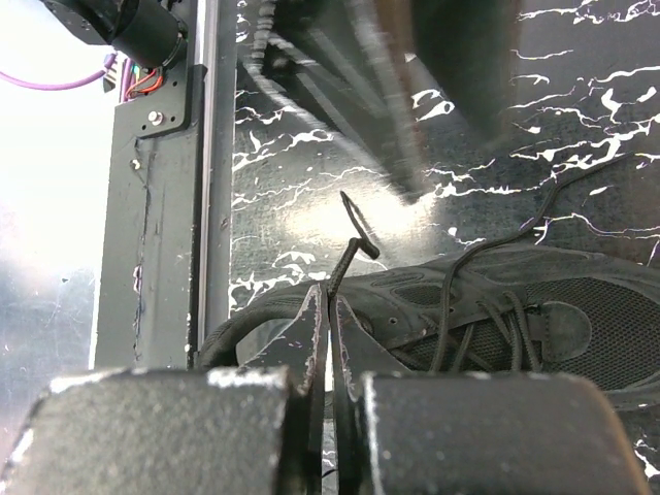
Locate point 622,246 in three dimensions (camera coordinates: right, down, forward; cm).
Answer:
(18.1, -0.3, 25.1)

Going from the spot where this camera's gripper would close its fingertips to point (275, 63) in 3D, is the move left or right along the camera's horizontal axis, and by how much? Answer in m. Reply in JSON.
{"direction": "left", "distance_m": 0.021}

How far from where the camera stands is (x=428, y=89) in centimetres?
31.8

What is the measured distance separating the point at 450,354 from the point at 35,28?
0.692m

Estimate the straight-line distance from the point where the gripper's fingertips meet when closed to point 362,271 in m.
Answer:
0.168

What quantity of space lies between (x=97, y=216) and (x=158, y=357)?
0.181m

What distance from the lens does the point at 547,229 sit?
269 mm

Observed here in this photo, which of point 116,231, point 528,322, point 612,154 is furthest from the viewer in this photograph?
point 116,231

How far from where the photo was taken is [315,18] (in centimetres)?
13.5

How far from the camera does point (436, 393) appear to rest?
33 mm

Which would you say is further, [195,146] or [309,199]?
[195,146]

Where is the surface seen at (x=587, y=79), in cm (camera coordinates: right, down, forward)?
(17.4, -11.8, 27.4)

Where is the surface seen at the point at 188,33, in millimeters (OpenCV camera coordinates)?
(-155, -232, 425)

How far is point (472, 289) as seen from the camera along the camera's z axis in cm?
21.3

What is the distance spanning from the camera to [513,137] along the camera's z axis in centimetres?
28.7

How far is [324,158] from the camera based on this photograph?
1.134 feet

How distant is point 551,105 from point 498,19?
0.563 ft

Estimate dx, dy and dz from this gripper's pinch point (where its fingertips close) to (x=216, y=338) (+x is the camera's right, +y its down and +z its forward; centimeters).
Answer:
(-6.3, 2.8, 7.1)

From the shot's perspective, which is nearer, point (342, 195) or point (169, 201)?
point (342, 195)

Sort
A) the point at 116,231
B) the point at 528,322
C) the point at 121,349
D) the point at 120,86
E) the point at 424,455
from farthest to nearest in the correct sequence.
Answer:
the point at 120,86, the point at 116,231, the point at 121,349, the point at 528,322, the point at 424,455

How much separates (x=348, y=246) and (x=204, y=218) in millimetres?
157

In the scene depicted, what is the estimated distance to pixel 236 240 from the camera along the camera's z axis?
1.207ft

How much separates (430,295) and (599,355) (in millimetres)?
83

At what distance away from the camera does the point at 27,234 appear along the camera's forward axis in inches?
19.29

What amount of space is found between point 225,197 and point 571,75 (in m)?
0.298

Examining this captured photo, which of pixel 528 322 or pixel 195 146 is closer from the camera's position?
pixel 528 322

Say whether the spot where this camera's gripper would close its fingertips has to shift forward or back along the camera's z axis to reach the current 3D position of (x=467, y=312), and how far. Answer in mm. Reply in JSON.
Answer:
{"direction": "forward", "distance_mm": 53}
